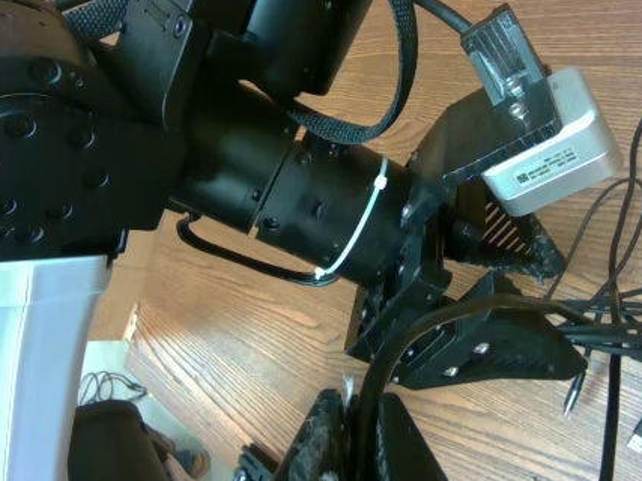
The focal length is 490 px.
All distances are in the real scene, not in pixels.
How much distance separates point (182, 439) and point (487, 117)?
811 millimetres

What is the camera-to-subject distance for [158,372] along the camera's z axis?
0.912 m

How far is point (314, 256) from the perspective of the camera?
0.677ft

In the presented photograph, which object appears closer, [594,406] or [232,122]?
[232,122]

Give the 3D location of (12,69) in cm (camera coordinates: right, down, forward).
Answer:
(-7.9, -4.4, 13.4)

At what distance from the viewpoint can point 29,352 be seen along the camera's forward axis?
0.612 ft

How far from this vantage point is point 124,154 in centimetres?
15.4

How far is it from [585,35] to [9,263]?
524 mm

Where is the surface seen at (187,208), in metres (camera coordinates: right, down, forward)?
(-0.053, -0.013, 0.203)

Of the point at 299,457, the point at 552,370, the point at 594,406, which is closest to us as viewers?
the point at 299,457

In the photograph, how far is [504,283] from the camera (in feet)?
0.597

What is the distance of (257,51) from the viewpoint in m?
0.171

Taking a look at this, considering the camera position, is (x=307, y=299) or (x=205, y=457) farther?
(x=205, y=457)

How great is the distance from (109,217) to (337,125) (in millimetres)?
91

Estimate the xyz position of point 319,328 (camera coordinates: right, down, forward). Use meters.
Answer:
(0.000, 0.118, 0.659)

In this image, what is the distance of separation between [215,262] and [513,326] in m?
0.708

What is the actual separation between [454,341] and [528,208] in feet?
0.188

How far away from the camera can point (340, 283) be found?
64.6 centimetres

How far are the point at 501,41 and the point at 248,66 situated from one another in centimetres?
9.0

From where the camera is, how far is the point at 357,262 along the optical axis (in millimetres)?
201

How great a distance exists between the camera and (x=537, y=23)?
1.658 ft

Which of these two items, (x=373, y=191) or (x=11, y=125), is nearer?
(x=11, y=125)

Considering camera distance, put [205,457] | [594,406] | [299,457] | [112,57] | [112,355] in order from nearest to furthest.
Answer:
1. [299,457]
2. [112,57]
3. [594,406]
4. [205,457]
5. [112,355]
